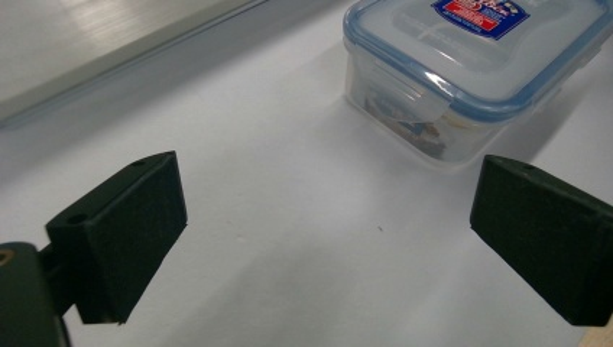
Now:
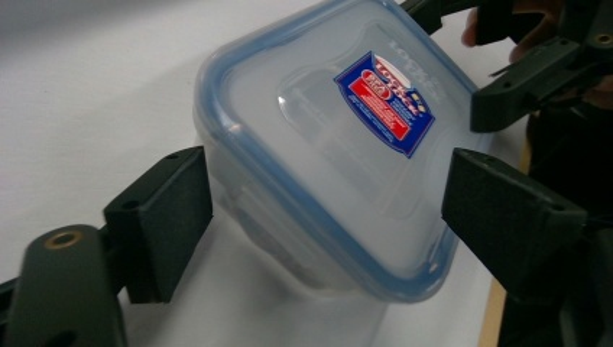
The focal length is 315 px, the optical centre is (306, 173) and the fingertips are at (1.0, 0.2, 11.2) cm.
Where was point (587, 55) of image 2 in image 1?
out of view
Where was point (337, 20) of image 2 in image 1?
out of view
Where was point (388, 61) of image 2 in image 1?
out of view
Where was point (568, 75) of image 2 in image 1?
out of view
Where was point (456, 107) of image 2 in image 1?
[563, 7]
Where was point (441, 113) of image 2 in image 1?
[539, 11]
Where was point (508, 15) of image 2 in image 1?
out of view
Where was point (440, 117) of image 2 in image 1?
[537, 14]
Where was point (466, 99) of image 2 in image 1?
[583, 2]
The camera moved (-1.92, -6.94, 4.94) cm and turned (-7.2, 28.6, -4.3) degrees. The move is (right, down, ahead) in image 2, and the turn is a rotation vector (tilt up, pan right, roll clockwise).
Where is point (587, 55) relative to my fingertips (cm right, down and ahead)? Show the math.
In image 1: out of view, so can't triangulate
Estimated depth ≈ 12.8 cm
Right of the camera = (x - centre x) · depth / focal length = (587 - 306) · 12.8 / 315 = 11.4 cm
Down from the camera = (y - centre y) · depth / focal length = (55 - 173) · 12.8 / 315 = -4.8 cm
From the fingertips = (right, down, depth) - fingertips = (11.4, -4.8, 12.8) - (1.0, 0.2, 11.2) = (10.4, -5.0, 1.6) cm
Between the fingers? no
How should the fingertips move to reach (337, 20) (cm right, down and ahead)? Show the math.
In image 1: out of view, so can't triangulate
Estimated depth ≈ 12.3 cm
Right of the camera = (x - centre x) · depth / focal length = (337 - 306) · 12.3 / 315 = 1.2 cm
Down from the camera = (y - centre y) · depth / focal length = (20 - 173) · 12.3 / 315 = -6.0 cm
From the fingertips = (right, down, depth) - fingertips = (1.2, -6.0, 12.3) - (1.0, 0.2, 11.2) = (0.2, -6.2, 1.1) cm
Between the fingers? no
